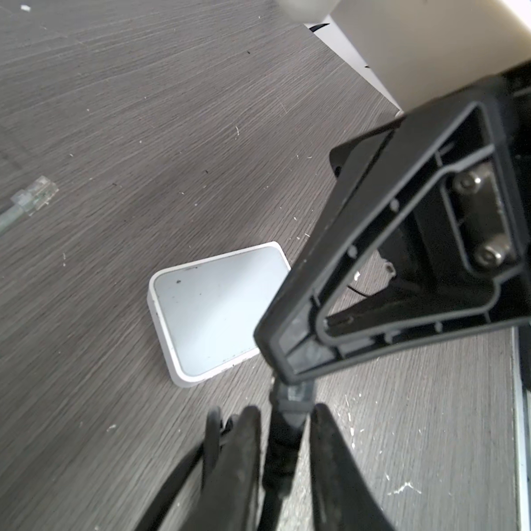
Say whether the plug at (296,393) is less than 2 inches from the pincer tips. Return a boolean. true
